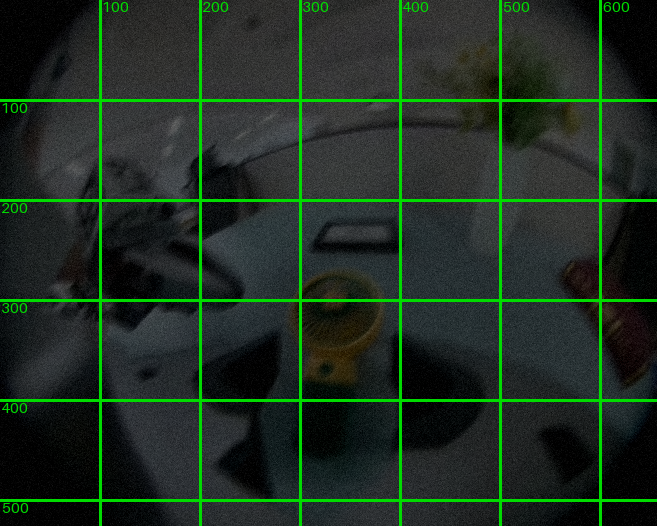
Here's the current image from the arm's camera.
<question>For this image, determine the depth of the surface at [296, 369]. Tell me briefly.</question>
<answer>Around 11.4 centimeters.</answer>
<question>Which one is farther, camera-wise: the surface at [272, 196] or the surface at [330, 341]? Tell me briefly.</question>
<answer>the surface at [272, 196]</answer>
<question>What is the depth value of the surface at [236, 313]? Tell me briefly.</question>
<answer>17.0 centimeters from the camera.</answer>
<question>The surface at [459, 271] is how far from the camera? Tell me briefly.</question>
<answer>Depth: 18.2 centimeters.</answer>
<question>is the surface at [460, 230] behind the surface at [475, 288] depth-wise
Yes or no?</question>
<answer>yes</answer>
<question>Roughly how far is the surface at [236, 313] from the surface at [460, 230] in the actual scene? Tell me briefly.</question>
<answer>Somewhere around 42.7 centimeters.</answer>
